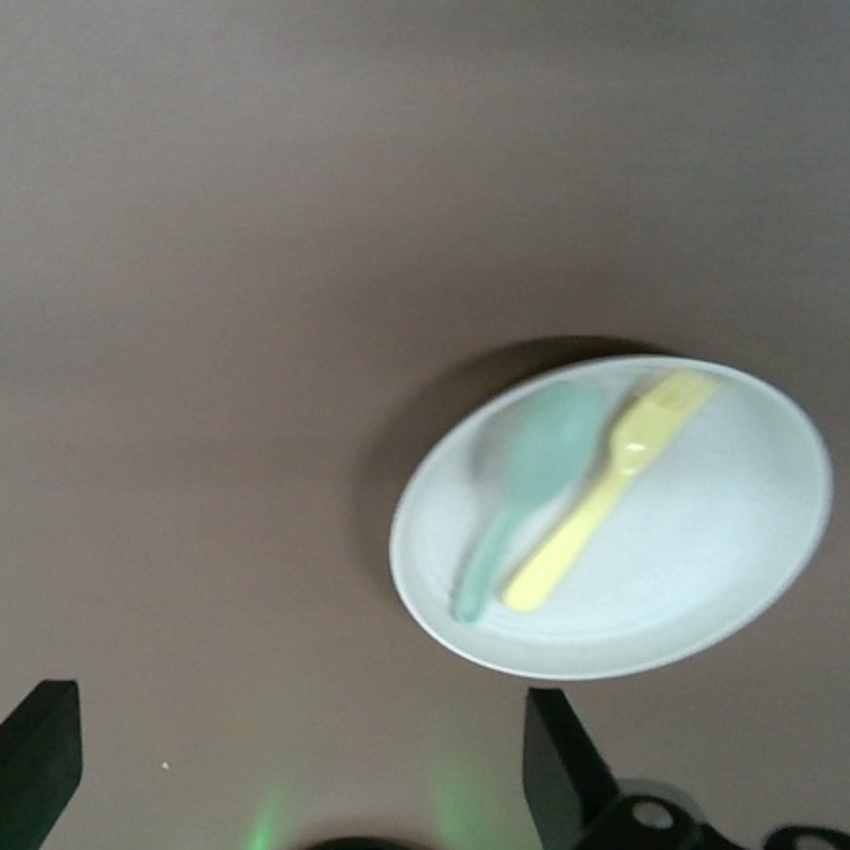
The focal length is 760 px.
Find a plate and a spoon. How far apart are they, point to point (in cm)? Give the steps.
Plate: at (710, 533), depth ~ 37.8 cm
Spoon: at (551, 446), depth ~ 32.5 cm
Gap across the image ~ 10.5 cm
Depth gap = 37.8 - 32.5 = 5.3 cm
Distance = sqrt(gap across the image**2 + depth gap**2) = sqrt(10.5**2 + 5.3**2) = 11.8 cm
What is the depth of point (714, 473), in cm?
35.7
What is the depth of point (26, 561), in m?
0.388
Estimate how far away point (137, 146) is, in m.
0.272
